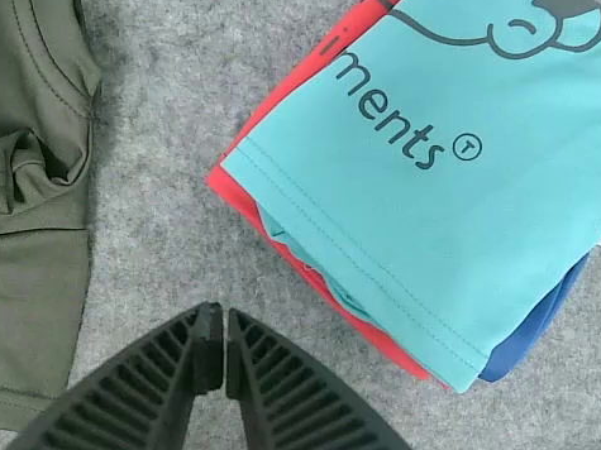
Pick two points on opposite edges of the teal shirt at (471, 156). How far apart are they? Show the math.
Actual size: about 14.6 cm
Opposite edges: (332, 31), (586, 259)
Size in pixels = sqrt((586 - 332)^2 + (259 - 31)^2) = 341 px
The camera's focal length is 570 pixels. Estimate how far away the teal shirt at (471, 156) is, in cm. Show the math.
Distance = focal length * actual size / size in pixels = 570 * 14.6 / 341 = 24.4 cm
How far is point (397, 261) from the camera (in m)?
0.23
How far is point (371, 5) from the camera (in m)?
0.26
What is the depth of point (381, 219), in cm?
23.3
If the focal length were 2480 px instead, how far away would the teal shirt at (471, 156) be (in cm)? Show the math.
Distance = focal length * actual size / size in pixels = 2480 * 14.6 / 341 = 106.2 cm
